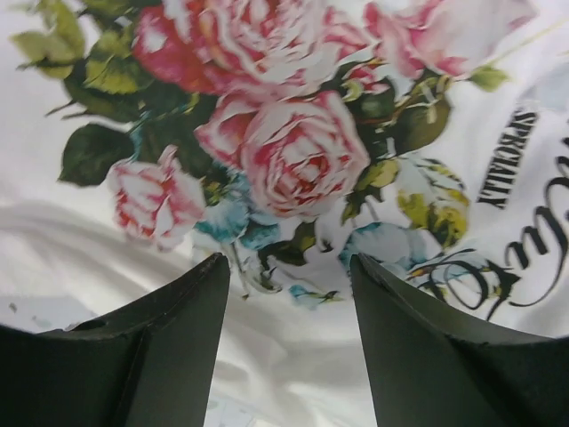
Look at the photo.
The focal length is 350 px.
What's the distance from my viewpoint to point (555, 124)? 14.0 centimetres.
Depth-wise, point (398, 76) or point (372, 304): which comes first? Point (372, 304).
Hey, which is nearer the camera, point (148, 94) or point (293, 271)? Point (148, 94).
Compute the depth of point (317, 189) in camera coordinates. 16.4 centimetres.
